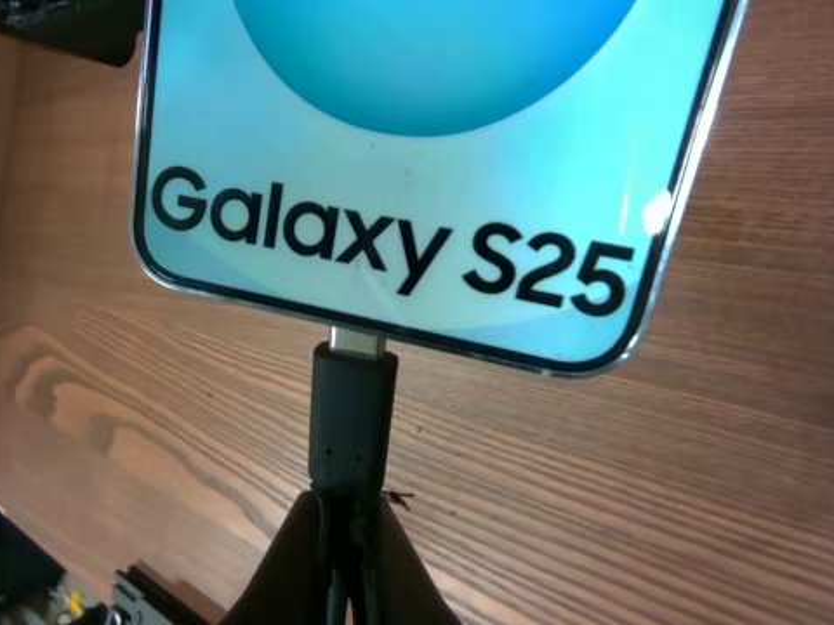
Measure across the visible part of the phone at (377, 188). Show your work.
Physical size ≈ 7.0 cm
Endpoints: (136, 188), (688, 188)
Size in the image = 688 - 136 = 552 px
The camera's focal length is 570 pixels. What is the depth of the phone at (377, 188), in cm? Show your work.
Distance = focal length × physical size / size in the image = 570 × 7.0 / 552 = 7.2 cm
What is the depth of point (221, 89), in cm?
7.5
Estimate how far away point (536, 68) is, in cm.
6.3
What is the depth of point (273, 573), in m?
0.065
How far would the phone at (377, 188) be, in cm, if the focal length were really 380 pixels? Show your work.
Distance = focal length × physical size / size in the image = 380 × 7.0 / 552 = 4.8 cm
